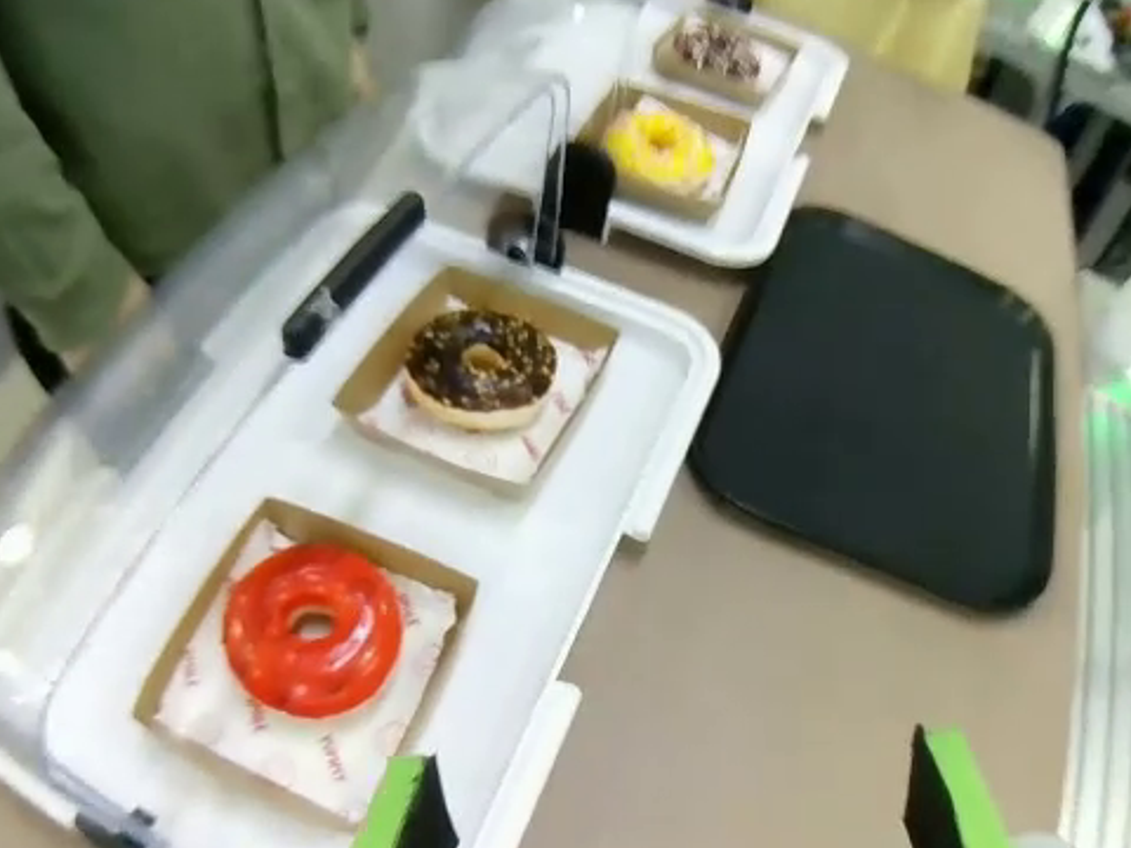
[request] Measuring horizontal pixel position from the image's left edge, is the shallow brown cardboard square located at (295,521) farther from that edge than the yellow donut located at (663,149)?
[A] yes [B] no
[reply] [B]
[request] Along the camera's left-right direction, which way would the yellow donut located at (663,149) have to move to get closer to the shallow brown cardboard square: right or left?
[A] left [B] right
[reply] [A]
[request] In the camera image, which way does the gripper travel when it goes straight from the red donut located at (307,674) over to the chocolate donut located at (479,373): right or left?
[A] right [B] left
[reply] [A]
[request] Turning the image 90 degrees clockwise, in which half would the red donut located at (307,674) land, top or bottom?
[A] bottom [B] top
[reply] [B]
